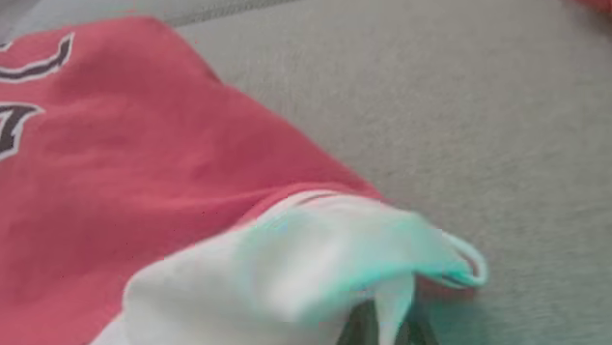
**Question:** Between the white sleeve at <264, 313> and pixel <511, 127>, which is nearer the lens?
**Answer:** Closer: the white sleeve at <264, 313>

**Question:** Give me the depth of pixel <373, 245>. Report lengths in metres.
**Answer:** It's 0.096 m away.

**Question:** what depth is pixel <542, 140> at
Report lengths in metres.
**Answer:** That's 0.167 m.

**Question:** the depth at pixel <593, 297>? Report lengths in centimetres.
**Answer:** About 11.5 cm.

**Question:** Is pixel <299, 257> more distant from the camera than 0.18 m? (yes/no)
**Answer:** No

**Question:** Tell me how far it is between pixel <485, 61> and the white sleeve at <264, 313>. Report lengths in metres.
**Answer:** approx 0.172 m

